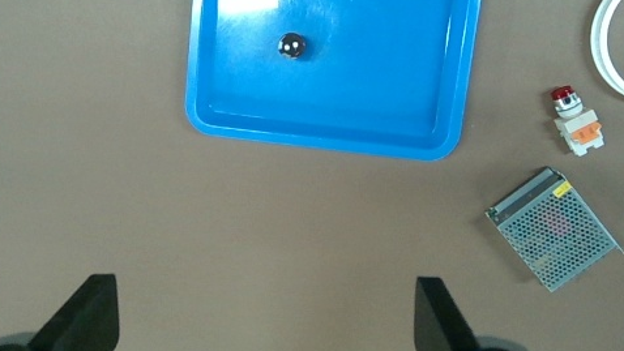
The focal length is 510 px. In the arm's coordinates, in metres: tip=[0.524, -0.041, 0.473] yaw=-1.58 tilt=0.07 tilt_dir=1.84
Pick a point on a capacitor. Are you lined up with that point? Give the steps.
Capacitor: pixel (294, 43)
Where the gripper would land: (314, 123)
Offset right in the picture: about -0.019 m
Offset up in the picture: about 0.098 m
Picture right, in the arm's axes = (cos(yaw), sin(yaw)) = (cos(-1.58), sin(-1.58)) = (-0.009, -1.000)
Picture up, in the arm's axes = (-sin(yaw), cos(yaw)) = (1.000, -0.009)
Move = offset right * picture right + offset up * picture up = -0.019 * (-0.009, -1.000) + 0.098 * (1.000, -0.009) = (0.098, 0.018) m
Target = tip + move = (0.524, -0.041) + (0.098, 0.018) = (0.622, -0.023) m
Length of the move = sqrt(0.098^2 + 0.018^2) = 0.100 m
Lined up (within 0.02 m)? 0.100 >= 0.02, so no
